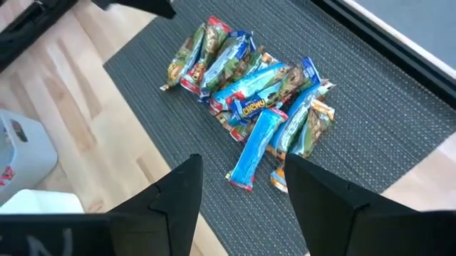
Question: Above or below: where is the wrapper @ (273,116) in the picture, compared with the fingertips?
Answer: above

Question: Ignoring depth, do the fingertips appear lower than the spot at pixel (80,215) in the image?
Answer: no

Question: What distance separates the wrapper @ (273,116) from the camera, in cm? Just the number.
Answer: 31.9

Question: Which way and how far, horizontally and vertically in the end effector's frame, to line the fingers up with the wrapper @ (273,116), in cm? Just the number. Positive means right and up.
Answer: (5.4, -4.3)

